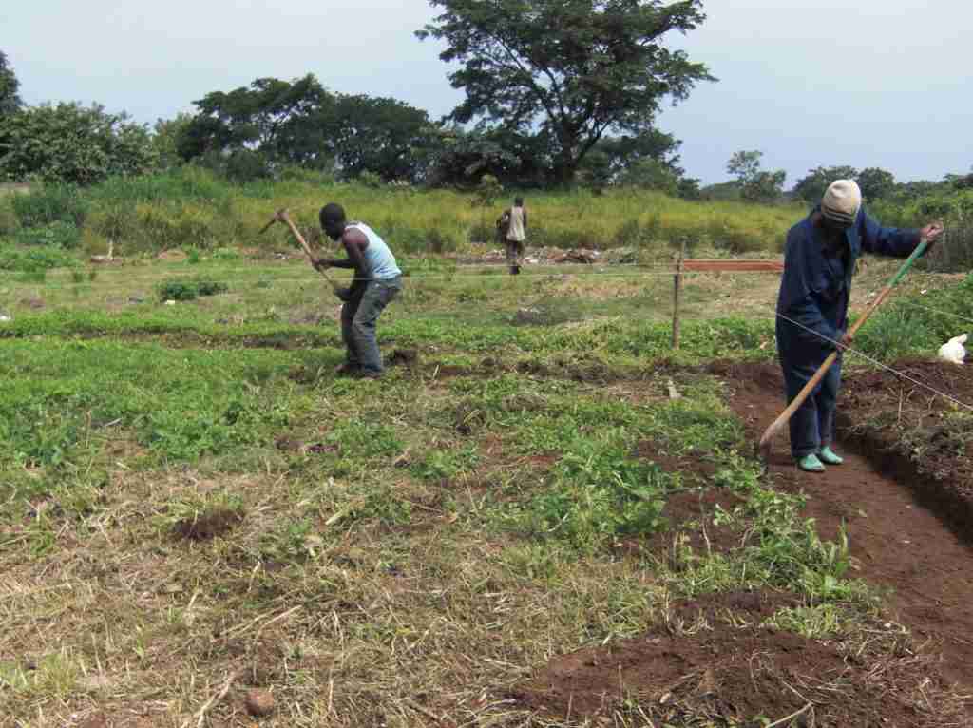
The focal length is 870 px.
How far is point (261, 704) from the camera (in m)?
2.91
